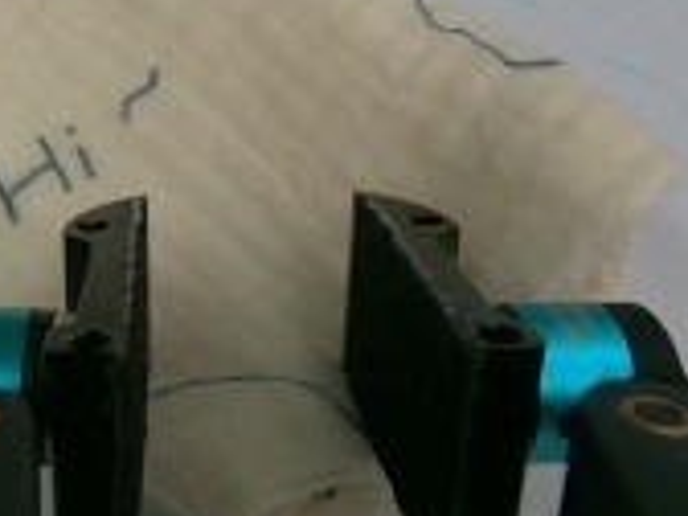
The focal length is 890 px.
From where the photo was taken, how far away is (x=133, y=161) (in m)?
0.10

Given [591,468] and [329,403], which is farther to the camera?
[329,403]

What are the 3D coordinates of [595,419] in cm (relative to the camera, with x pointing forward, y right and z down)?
(6.8, 1.7, 1.1)

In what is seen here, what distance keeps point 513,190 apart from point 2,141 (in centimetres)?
5.8

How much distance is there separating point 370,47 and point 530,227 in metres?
0.03

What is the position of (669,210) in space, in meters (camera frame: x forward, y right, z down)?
(0.130, 0.042, -0.006)

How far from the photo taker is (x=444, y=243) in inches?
3.36

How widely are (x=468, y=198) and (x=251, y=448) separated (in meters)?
0.04

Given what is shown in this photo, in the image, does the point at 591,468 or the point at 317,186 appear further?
the point at 317,186

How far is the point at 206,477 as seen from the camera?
0.09 meters

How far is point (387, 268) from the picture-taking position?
84 millimetres

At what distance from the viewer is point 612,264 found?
0.394ft

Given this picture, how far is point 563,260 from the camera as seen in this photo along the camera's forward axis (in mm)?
98

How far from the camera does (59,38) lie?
109mm

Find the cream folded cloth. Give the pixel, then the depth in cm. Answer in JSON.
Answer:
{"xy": [194, 59], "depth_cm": 10.5}

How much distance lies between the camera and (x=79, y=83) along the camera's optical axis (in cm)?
10.5

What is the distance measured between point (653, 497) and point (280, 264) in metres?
0.05
